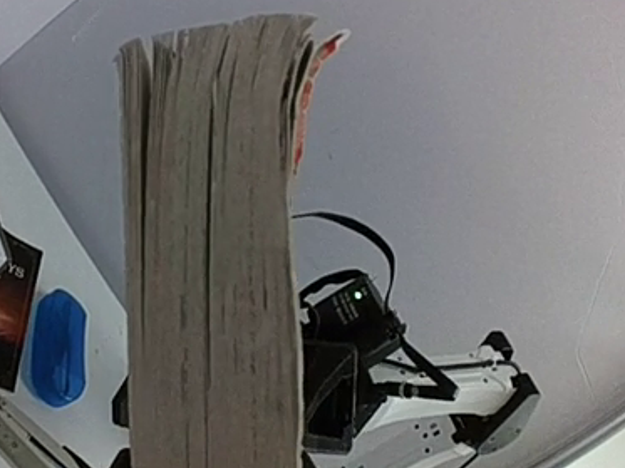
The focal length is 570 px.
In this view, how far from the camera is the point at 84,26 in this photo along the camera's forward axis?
30.99 inches

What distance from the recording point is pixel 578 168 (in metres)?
0.786

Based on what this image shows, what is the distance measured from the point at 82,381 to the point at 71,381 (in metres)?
0.014

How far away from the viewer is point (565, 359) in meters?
0.841

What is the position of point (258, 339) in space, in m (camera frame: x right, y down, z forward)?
(-0.008, 0.017, 0.090)

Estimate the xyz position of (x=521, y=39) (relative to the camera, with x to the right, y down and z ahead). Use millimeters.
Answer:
(310, -270, 758)

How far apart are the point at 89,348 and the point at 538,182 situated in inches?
26.17

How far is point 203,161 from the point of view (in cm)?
9.5

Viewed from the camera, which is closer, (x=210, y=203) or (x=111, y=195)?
(x=210, y=203)

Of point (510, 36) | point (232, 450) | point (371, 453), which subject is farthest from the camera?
point (510, 36)

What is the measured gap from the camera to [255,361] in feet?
0.295

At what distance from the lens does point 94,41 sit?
2.595 feet

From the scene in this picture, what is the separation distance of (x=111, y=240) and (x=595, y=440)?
0.858 meters

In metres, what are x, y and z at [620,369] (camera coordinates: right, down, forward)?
(0.513, 0.229, 0.841)

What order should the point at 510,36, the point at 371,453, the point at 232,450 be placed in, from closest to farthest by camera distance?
the point at 232,450 < the point at 371,453 < the point at 510,36

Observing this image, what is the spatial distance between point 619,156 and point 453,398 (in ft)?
1.595

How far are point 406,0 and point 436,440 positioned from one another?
0.578 m

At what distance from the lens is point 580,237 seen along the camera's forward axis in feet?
2.641

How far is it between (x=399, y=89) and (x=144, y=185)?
2.393ft

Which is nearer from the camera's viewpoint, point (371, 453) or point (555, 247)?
point (371, 453)

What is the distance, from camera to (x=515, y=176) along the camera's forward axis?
79.5 cm

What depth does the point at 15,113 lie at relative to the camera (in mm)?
817

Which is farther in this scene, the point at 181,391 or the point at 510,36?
the point at 510,36
